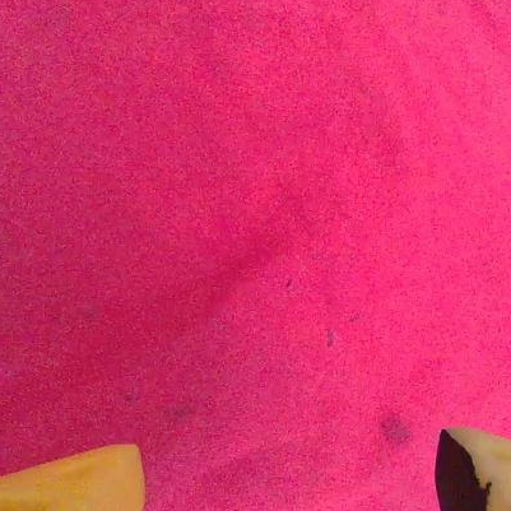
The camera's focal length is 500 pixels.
> Which way in the onboard image, up or down, gets the tool pointing at the red fabric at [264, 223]?
A) up B) down
A
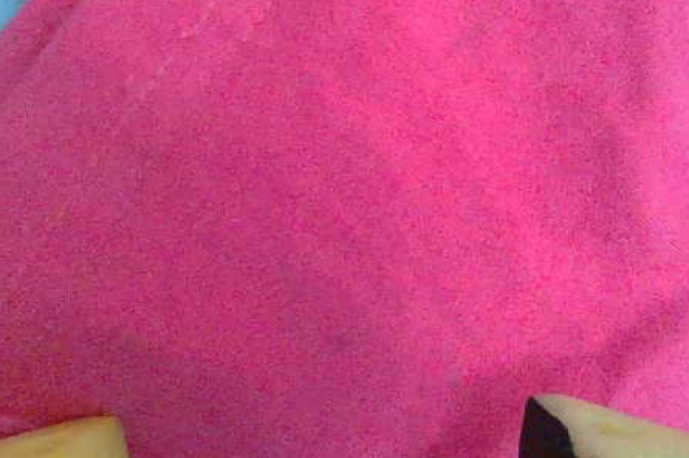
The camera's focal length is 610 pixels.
> Which way in the onboard image, up or down, gets the tool pointing at the red cloth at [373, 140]?
A) down B) up
B
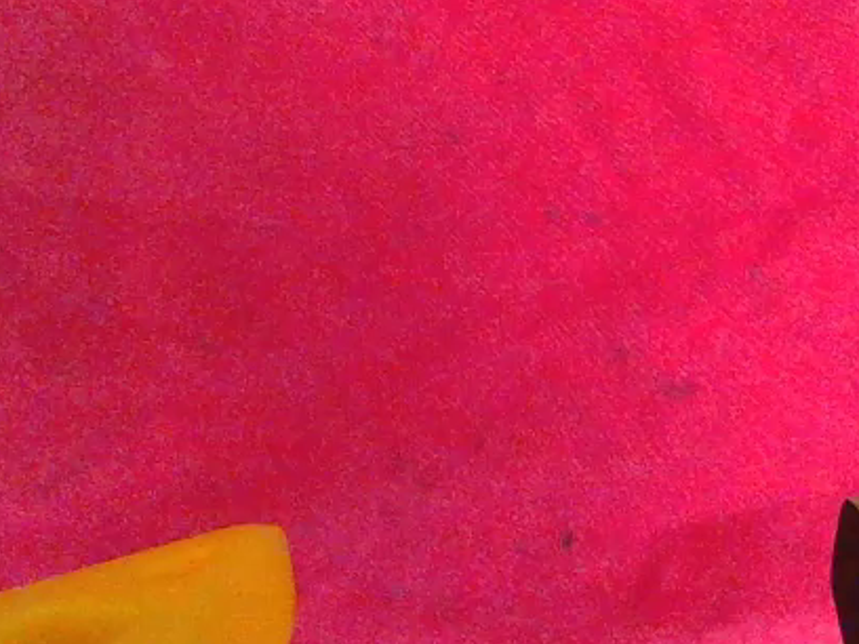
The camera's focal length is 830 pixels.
> Which way in the onboard image, up or down, gets the tool pointing at the red fabric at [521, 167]?
A) down B) up
B
